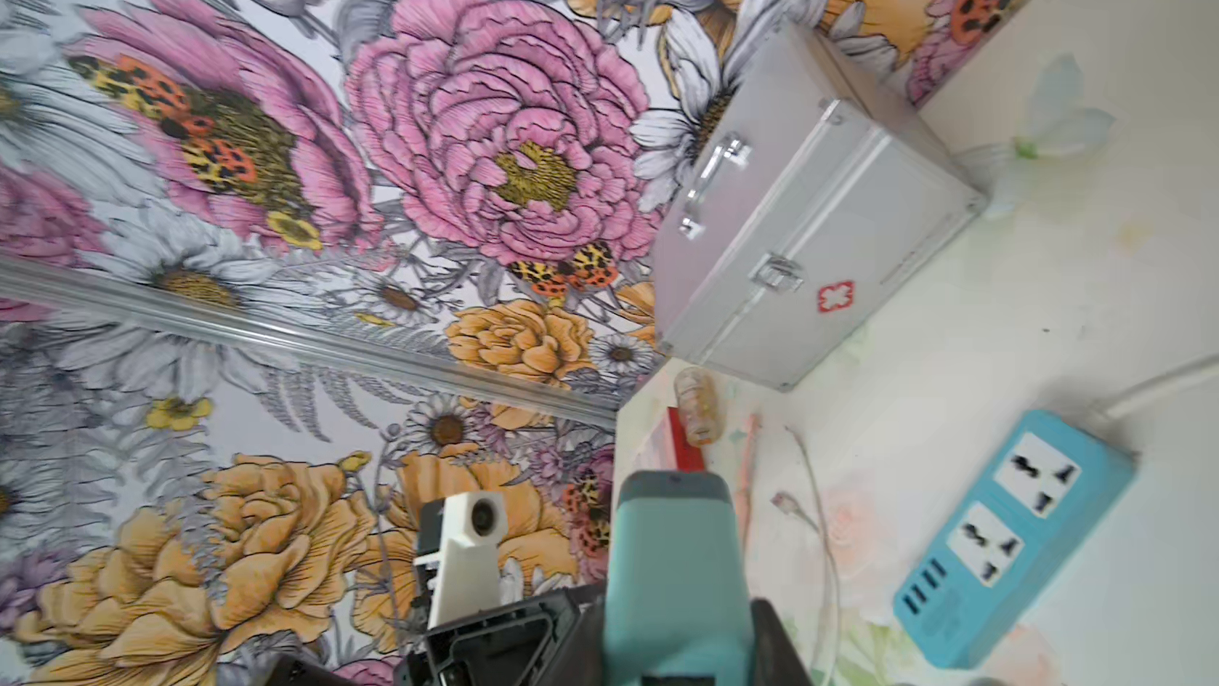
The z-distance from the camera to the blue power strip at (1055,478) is twenty-seven centimetres.
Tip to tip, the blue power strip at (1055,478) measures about sixteen centimetres.
